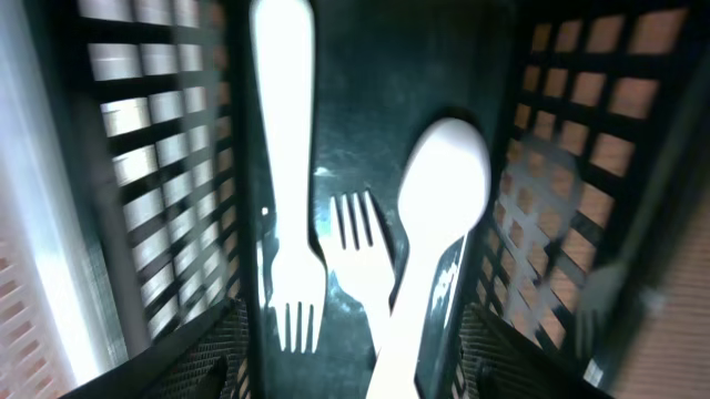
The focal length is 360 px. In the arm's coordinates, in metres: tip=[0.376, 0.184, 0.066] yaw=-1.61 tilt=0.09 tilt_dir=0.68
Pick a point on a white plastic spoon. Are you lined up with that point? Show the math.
White plastic spoon: at (445, 187)
Going straight down, the gripper lands at: (361, 218)
Error right in the image ≈ 0.033 m
Error up in the image ≈ 0.020 m
Image right, in the arm's axes = (cos(yaw), sin(yaw)) = (cos(-1.61), sin(-1.61)) = (-0.039, -0.999)
Image up, in the arm's axes = (-sin(yaw), cos(yaw)) = (0.999, -0.039)
Move = error right * image right + error up * image up = 0.033 * (-0.039, -0.999) + 0.020 * (0.999, -0.039) = (0.019, -0.034) m
Target = tip + move = (0.376, 0.184) + (0.019, -0.034) = (0.395, 0.150) m
Length of the move = sqrt(0.019^2 + (-0.034)^2) = 0.039 m
Lined up (within 0.02 m)? 0.039 >= 0.02, so no
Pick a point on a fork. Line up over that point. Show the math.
Fork: at (356, 255)
Going straight down, the gripper lands at: (361, 218)
Error right in the image ≈ -0.002 m
Error up in the image ≈ -0.019 m
Image right, in the arm's axes = (cos(yaw), sin(yaw)) = (cos(-1.61), sin(-1.61)) = (-0.039, -0.999)
Image up, in the arm's axes = (-sin(yaw), cos(yaw)) = (0.999, -0.039)
Move = error right * image right + error up * image up = -0.002 * (-0.039, -0.999) + (-0.019) * (0.999, -0.039) = (-0.019, 0.003) m
Target = tip + move = (0.376, 0.184) + (-0.019, 0.003) = (0.357, 0.187) m
Length of the move = sqrt((-0.019)^2 + 0.003^2) = 0.019 m
Lined up to begin with (within 0.02 m)? 0.019 < 0.02, so yes
